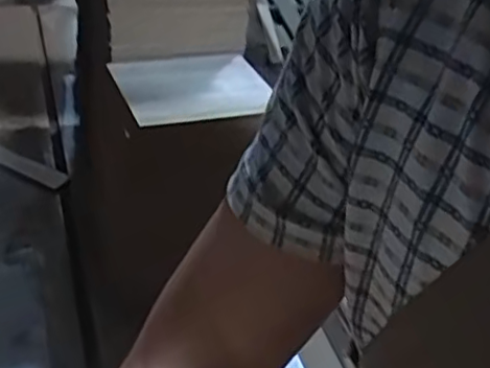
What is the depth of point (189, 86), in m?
0.715
